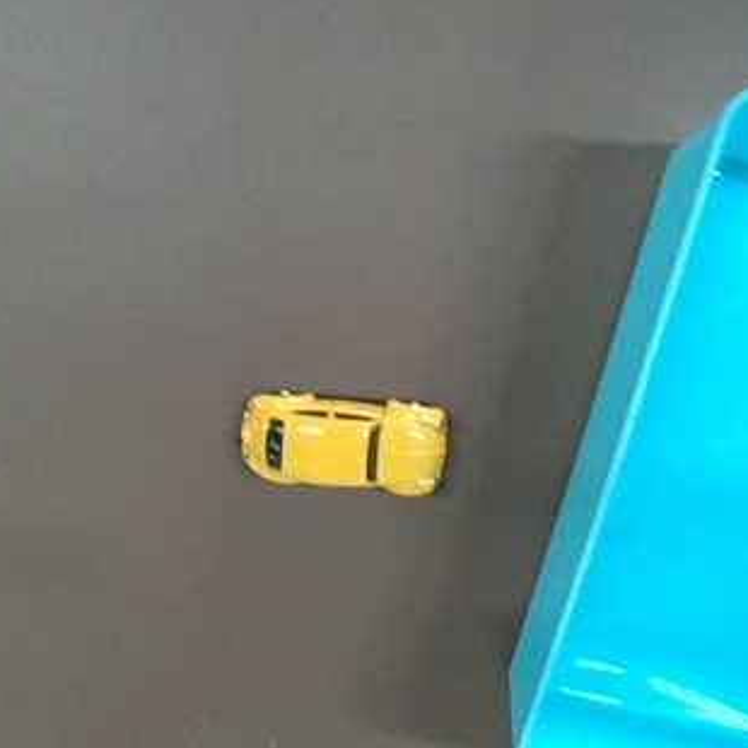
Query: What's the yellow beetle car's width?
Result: 4.4 cm wide.
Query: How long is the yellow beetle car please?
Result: It comes to about 10.4 cm.
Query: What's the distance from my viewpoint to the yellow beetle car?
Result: 46.3 cm from the camera.
